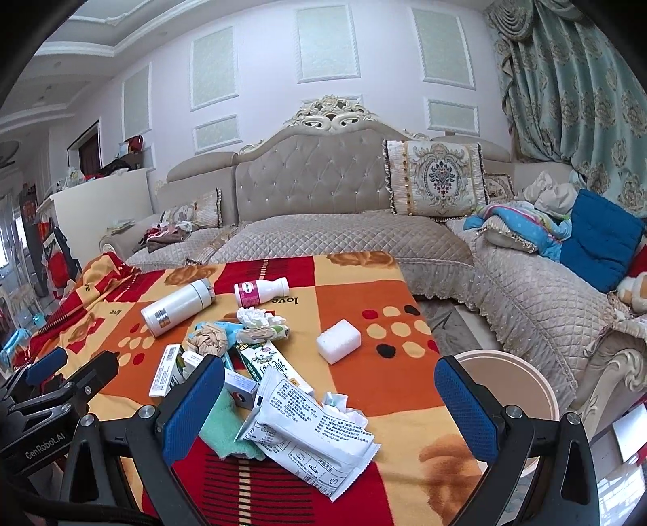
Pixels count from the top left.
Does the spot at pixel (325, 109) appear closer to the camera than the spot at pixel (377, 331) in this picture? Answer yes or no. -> no
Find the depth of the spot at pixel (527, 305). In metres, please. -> about 0.68m
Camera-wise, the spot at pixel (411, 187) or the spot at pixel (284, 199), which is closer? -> the spot at pixel (411, 187)
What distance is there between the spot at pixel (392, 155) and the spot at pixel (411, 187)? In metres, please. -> about 0.24m
